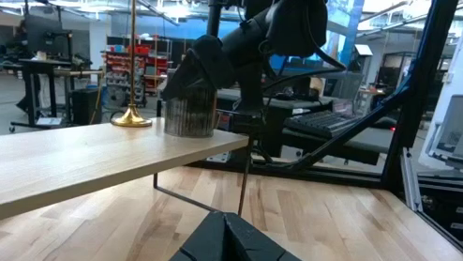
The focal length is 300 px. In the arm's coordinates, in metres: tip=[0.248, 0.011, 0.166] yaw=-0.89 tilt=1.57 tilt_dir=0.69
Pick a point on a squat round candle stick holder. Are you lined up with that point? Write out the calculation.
Squat round candle stick holder: at (188, 113)
Where the gripper would land if it went straight down: below the picture
Offset right in the picture ≈ -0.021 m
Offset up in the picture ≈ 0.320 m
Picture right, in the arm's axes = (cos(yaw), sin(yaw)) = (cos(-0.89), sin(-0.89)) = (0.629, -0.777)
Picture up, in the arm's axes = (-sin(yaw), cos(yaw)) = (0.777, 0.629)
Move = offset right × picture right + offset up × picture up = -0.021 × (0.629, -0.777) + 0.320 × (0.777, 0.629) = (0.235, 0.218) m
Target = tip + move = (0.248, 0.011) + (0.235, 0.218) = (0.483, 0.229) m
Distance to move = √(0.235² + 0.218²) = 0.321 m
Lined up (within 0.02 m)? 0.321 ≥ 0.02, so no
